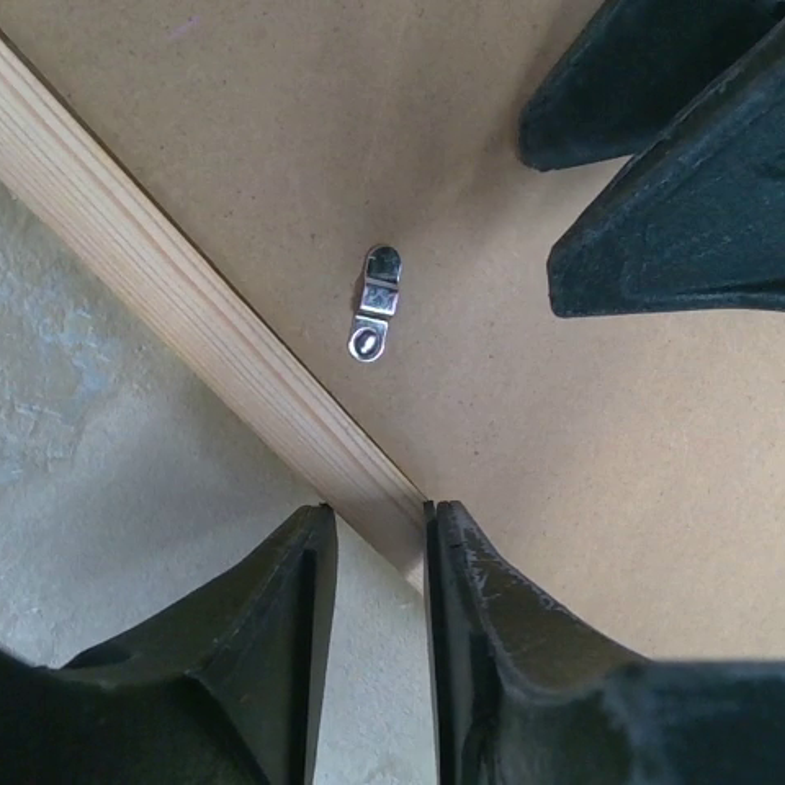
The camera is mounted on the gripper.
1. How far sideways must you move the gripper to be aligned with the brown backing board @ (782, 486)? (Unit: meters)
right 0.122 meters
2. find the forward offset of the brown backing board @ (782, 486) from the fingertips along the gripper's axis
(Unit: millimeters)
~46 millimeters
